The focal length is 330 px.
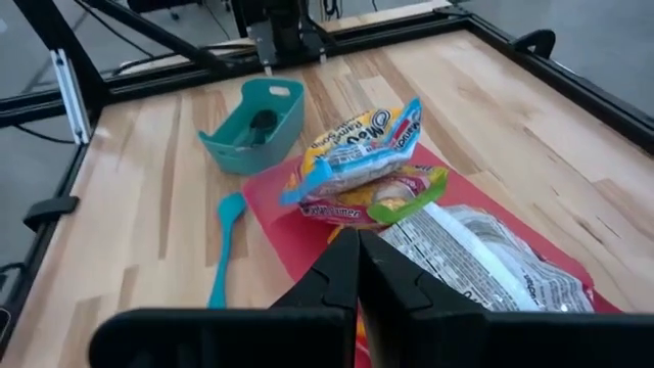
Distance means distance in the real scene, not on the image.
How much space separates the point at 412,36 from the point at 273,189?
49.5cm

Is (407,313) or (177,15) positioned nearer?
(407,313)

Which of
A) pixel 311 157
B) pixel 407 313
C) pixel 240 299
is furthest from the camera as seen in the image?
pixel 240 299

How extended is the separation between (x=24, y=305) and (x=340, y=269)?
1.394 feet

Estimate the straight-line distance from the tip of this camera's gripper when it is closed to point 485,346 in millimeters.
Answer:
73

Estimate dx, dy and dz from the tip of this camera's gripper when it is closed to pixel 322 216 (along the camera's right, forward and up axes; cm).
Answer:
(-1.5, 21.5, -1.1)

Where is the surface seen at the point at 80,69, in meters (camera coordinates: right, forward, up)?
(-0.413, 0.552, 0.196)

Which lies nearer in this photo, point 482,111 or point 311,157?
point 311,157

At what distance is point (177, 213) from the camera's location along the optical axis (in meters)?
0.408

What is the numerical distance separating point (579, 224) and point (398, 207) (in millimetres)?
214

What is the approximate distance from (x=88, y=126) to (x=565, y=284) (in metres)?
0.655

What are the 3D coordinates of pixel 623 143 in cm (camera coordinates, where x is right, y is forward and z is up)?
(37.3, 41.6, 5.4)

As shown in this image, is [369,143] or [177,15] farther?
[177,15]

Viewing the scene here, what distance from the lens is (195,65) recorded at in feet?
2.119

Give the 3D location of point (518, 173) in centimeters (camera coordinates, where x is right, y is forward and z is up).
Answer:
(23.1, 40.0, 1.6)

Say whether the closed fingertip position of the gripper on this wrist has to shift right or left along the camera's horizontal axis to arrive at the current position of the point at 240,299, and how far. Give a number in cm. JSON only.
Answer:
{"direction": "left", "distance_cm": 9.5}

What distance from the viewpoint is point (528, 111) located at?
47.9 cm

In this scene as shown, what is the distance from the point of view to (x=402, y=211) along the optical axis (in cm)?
27.0

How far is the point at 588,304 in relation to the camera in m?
0.162

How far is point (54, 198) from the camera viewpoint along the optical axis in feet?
1.432

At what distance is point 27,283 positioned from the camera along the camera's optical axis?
35.7cm

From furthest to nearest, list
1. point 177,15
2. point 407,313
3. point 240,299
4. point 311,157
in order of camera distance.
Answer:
point 177,15
point 240,299
point 311,157
point 407,313

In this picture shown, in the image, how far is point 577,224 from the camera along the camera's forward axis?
0.343m

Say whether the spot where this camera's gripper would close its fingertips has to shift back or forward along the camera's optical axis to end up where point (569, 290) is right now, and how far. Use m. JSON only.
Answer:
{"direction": "forward", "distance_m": 0.058}

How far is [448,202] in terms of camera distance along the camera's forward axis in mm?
295

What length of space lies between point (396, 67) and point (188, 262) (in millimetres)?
473

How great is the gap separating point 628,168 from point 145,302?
1.821 ft
